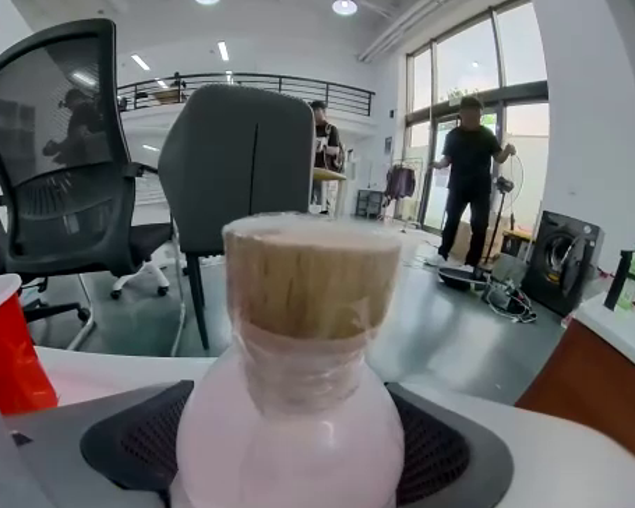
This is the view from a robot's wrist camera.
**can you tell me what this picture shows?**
a wide-angle view of a bright indoor space with a wooden-capped bottle up close, office chairs behind it, and a person in dark clothes standing near tall windows.

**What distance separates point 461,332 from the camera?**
99 centimeters

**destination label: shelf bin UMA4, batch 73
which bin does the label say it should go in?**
bin UMA4

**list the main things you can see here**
there's a bottle with a wooden cap, a red cup, some chairs, a washing machine, a clothes rack, a railing, tall windows and a couple of people.

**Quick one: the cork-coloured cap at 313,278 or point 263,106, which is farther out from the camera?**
Point 263,106

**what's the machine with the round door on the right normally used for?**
it looks like a front-loading washing machine, which is normally used for washing clothes.

